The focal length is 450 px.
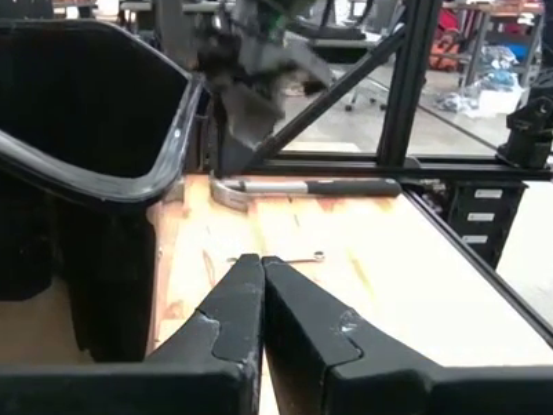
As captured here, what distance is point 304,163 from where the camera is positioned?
29.77 inches

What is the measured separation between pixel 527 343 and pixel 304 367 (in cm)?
44.5

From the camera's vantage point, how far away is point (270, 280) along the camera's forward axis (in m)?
0.090

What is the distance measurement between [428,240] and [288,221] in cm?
17.8

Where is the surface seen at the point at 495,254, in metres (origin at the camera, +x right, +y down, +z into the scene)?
(0.397, 0.085, 0.867)

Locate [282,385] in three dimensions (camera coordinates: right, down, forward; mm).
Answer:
(1, 33, 84)

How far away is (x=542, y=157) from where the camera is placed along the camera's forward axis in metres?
0.814

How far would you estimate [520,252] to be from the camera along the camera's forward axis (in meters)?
2.330

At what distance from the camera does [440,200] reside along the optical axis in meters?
0.824

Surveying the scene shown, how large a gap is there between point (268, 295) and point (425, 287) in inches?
17.75

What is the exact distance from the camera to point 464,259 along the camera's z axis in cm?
56.2

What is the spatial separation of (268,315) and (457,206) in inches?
31.05

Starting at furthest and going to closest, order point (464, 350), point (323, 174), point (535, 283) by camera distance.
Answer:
point (535, 283), point (323, 174), point (464, 350)

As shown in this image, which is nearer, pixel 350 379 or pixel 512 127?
pixel 350 379

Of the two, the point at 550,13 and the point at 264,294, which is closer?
the point at 264,294

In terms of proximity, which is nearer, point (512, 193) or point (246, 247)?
point (246, 247)

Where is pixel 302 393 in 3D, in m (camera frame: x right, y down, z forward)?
(0.004, 0.030, 0.073)

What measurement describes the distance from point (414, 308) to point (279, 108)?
9.50 inches

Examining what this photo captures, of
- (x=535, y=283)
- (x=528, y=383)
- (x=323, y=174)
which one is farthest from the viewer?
(x=535, y=283)

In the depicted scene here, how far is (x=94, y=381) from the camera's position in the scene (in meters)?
0.033

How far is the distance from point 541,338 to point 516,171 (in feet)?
1.428

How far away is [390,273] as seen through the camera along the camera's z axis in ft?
1.705

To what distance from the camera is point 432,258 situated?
0.557m
